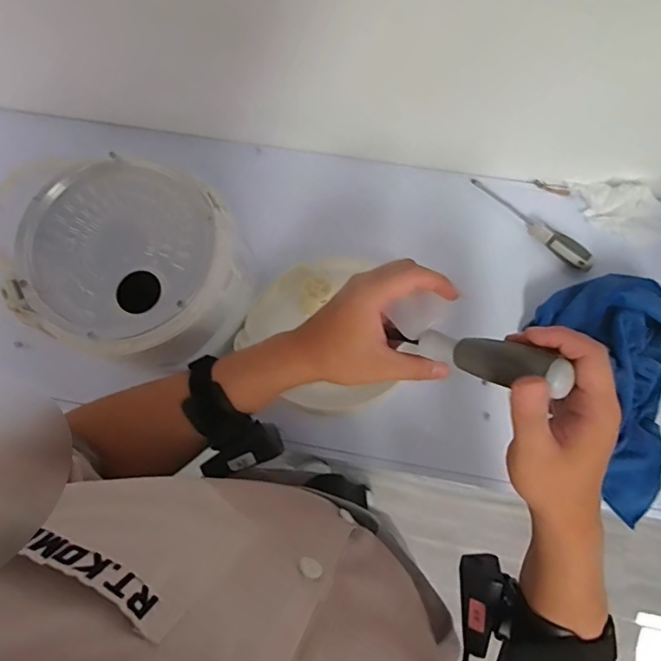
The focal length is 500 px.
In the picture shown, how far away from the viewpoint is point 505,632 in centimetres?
38.1

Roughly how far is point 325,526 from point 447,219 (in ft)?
1.454

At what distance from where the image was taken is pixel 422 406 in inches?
24.90

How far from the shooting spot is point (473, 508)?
1.436m

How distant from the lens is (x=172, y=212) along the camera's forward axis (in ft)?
1.534

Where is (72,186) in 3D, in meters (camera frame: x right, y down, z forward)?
(-0.252, -0.141, 0.480)

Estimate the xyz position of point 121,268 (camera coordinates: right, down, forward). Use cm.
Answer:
(-19.6, -5.8, 46.2)

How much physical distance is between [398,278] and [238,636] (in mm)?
264

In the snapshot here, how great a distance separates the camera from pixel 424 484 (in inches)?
59.32

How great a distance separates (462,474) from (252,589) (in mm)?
406

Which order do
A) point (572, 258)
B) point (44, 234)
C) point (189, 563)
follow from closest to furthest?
point (189, 563)
point (44, 234)
point (572, 258)

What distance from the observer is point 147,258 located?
1.515ft

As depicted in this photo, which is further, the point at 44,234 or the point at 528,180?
the point at 528,180

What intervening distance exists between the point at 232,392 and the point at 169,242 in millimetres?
157

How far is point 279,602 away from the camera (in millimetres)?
269

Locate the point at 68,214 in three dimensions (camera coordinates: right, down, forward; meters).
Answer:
(-0.252, -0.111, 0.472)

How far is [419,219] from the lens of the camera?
663 millimetres

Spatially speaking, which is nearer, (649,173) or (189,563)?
(189,563)

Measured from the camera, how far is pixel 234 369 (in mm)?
425

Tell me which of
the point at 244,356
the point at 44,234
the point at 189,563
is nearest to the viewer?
the point at 189,563

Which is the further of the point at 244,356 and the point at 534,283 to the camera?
the point at 534,283

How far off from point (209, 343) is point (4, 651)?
14.64 inches

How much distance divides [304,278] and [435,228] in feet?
0.630
